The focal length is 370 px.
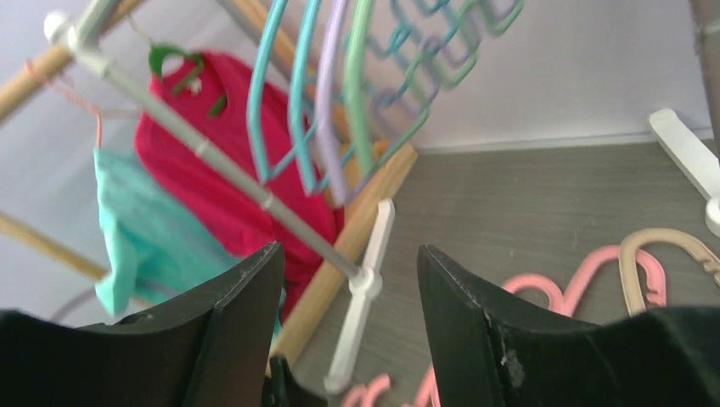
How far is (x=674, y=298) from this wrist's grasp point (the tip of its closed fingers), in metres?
0.42

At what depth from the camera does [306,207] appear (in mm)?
738

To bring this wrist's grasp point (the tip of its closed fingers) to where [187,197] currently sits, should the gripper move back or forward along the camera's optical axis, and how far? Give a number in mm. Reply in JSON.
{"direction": "forward", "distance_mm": 347}

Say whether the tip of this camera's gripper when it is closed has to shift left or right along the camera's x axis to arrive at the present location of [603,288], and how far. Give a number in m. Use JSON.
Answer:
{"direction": "right", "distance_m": 0.293}

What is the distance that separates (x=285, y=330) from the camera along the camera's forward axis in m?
0.65

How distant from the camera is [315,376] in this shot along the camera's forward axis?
24.07 inches

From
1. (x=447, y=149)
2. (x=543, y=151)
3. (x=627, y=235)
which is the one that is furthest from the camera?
(x=447, y=149)

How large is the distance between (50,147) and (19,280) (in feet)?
0.73

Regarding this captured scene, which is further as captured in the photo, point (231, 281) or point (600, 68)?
point (600, 68)

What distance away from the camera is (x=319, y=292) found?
686 millimetres

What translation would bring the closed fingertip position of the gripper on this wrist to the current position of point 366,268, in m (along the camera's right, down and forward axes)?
(0.022, 0.090, 0.512)

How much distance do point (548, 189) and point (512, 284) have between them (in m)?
0.17

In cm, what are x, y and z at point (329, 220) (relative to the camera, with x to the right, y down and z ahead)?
(-5.4, 2.5, 77.4)

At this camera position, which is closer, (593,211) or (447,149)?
(593,211)

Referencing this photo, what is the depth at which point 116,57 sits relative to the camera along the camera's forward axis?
2.123ft

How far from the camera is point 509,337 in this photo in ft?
0.20

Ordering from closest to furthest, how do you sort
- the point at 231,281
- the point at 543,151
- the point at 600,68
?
the point at 231,281
the point at 600,68
the point at 543,151

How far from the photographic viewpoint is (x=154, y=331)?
2.31 inches

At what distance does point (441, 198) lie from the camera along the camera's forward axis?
696 mm

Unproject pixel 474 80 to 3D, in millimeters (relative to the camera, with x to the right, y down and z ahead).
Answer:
(201, -216, 621)

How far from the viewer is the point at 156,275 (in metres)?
0.45

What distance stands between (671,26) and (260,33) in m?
0.63

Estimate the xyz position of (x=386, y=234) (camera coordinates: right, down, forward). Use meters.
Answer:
(0.061, 0.051, 0.715)

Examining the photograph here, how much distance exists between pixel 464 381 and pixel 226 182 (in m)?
0.52

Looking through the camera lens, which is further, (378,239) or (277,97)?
(277,97)

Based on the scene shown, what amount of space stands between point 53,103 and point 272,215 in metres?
0.42

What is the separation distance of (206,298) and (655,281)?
0.48 m
